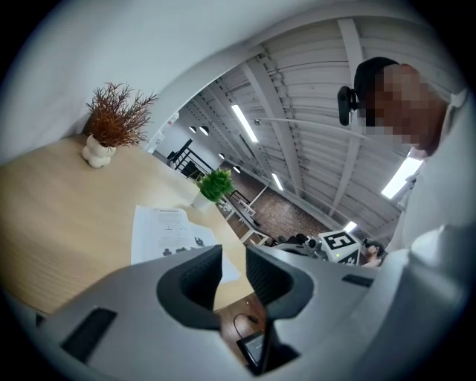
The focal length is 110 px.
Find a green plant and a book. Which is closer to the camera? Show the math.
Green plant: at (216, 184), depth ≈ 60.2 cm
Book: at (167, 235), depth ≈ 26.1 cm
Depths: 26.1 < 60.2
Answer: book
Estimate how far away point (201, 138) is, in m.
4.922
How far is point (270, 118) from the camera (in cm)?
207.9
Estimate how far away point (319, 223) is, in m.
3.543
